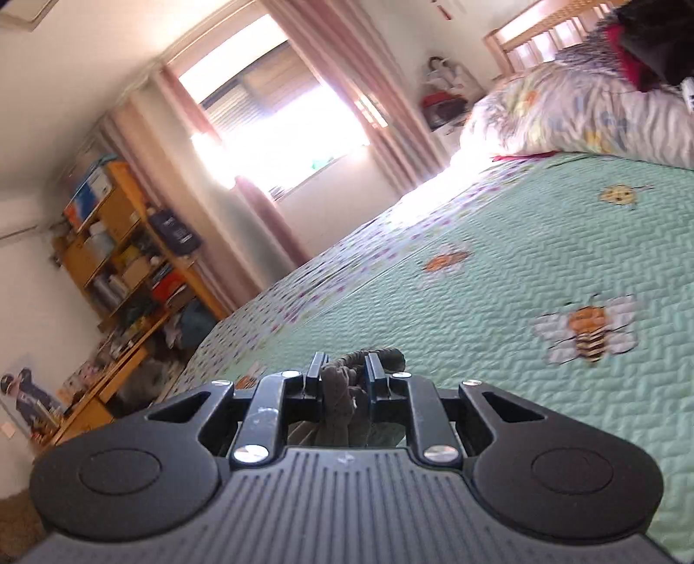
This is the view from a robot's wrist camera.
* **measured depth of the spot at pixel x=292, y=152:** 2.7 m.
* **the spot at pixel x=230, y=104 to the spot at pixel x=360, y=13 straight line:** 1.6 m.
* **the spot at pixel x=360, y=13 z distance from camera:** 1.8 m.
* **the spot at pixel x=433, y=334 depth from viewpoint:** 0.5 m.
